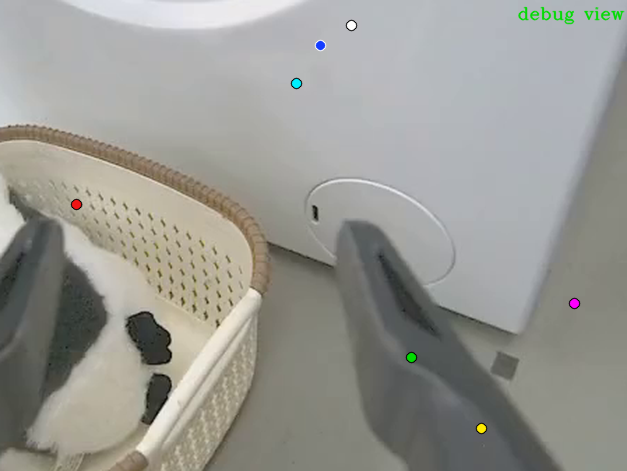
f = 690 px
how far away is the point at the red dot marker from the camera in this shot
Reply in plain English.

The camera is separated from the point at the red dot marker by 0.550 metres.

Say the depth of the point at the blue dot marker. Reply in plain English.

The range from the camera to the point at the blue dot marker is 0.414 metres.

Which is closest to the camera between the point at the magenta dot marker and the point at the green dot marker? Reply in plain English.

Depth-wise, of the point at the magenta dot marker and the point at the green dot marker, the nearer is the point at the green dot marker.

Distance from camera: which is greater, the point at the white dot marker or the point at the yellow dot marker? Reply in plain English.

Between the point at the white dot marker and the point at the yellow dot marker, the one lying at greater depth is the point at the white dot marker.

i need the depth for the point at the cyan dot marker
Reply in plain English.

In this image, the depth of the point at the cyan dot marker is roughly 0.443 metres.

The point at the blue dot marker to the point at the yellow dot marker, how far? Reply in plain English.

The point at the yellow dot marker lies at a distance from the point at the blue dot marker of about 0.361 metres.

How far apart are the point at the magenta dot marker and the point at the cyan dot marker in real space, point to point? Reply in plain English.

The 3D distance between the point at the magenta dot marker and the point at the cyan dot marker comes to 0.302 metres.

